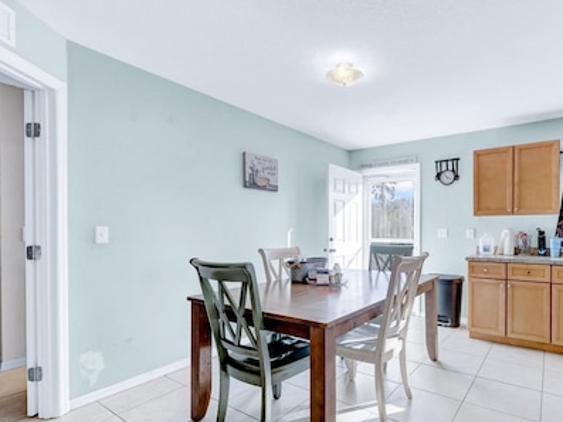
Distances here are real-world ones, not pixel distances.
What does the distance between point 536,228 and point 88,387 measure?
434cm

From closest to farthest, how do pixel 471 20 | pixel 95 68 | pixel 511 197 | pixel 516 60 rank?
pixel 471 20 → pixel 516 60 → pixel 95 68 → pixel 511 197

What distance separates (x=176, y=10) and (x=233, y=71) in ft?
2.37

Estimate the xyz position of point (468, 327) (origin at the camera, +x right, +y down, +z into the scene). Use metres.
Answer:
(2.00, 1.24, 3.11)

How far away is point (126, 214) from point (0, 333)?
161 cm

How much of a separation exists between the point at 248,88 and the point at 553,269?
324 cm

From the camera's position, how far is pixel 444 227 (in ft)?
13.2

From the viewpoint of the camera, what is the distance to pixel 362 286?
229cm

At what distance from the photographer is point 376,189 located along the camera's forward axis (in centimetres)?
518

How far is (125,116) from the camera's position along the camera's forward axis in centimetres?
281

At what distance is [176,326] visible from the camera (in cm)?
297

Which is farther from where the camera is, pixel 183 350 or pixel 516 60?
pixel 183 350

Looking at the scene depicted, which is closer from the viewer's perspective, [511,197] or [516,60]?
[516,60]

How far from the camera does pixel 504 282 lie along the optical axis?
291 cm

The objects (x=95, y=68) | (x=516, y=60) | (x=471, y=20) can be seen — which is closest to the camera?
(x=471, y=20)

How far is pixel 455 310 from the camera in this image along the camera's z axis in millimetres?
3537

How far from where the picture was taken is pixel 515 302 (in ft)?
9.26

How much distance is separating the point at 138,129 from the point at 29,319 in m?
1.48

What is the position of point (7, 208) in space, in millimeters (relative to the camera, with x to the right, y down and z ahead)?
(-2198, 18, 3272)

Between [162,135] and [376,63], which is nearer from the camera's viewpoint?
[376,63]

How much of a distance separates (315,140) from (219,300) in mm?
3152

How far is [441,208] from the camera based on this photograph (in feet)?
13.3

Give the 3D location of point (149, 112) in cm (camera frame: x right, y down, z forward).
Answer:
(-98, -75, 294)
